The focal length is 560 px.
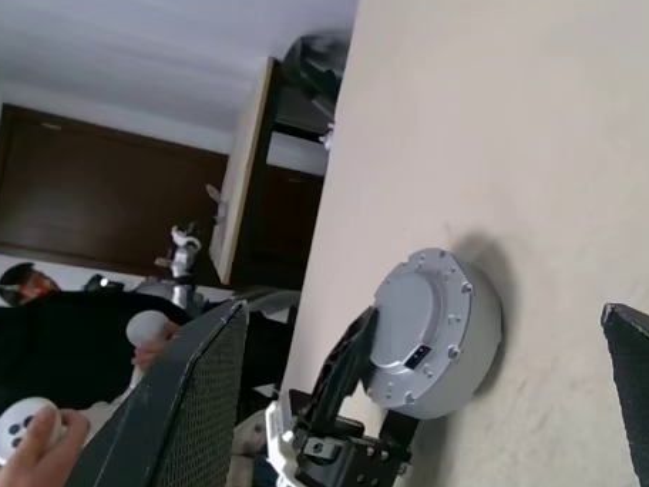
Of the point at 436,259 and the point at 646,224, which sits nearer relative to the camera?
the point at 646,224

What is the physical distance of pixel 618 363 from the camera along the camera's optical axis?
0.313 feet

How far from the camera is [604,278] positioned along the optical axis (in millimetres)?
216

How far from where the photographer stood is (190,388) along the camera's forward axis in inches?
2.98

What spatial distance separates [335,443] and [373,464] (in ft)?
0.072

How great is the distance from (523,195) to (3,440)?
1.409ft

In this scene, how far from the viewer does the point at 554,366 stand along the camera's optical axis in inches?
9.17

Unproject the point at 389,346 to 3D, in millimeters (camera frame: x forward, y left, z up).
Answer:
(294, -34, -54)

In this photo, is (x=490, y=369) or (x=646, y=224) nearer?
(x=646, y=224)

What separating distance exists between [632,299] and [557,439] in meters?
0.066

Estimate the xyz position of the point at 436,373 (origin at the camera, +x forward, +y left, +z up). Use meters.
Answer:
(0.265, -0.053, -0.062)

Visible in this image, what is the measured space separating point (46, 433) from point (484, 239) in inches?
14.55

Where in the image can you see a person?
(56, 353)

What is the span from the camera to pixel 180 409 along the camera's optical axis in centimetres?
7.2

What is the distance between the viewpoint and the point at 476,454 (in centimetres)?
27.2

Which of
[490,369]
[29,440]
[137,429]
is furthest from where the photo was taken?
[29,440]

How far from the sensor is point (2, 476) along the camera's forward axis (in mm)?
430

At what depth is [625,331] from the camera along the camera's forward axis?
0.304 ft
